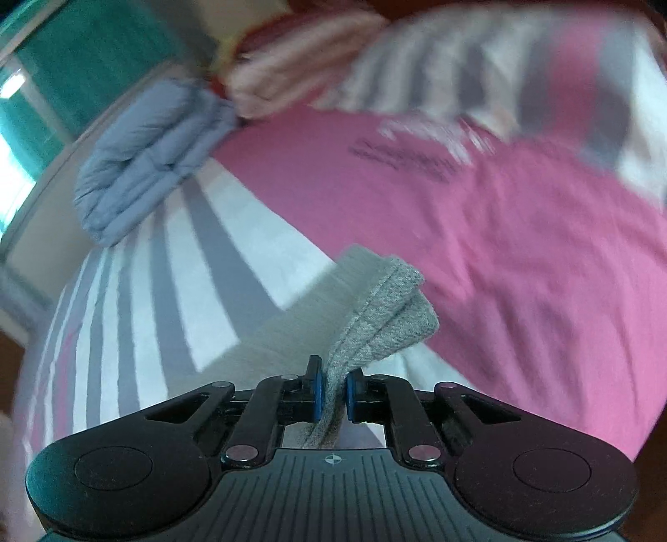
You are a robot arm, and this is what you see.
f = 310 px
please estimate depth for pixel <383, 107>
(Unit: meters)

0.470

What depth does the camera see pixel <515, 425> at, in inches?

2.4

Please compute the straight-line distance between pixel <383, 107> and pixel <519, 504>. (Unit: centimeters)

56.4

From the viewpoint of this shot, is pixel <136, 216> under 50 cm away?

no

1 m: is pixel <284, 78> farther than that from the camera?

no

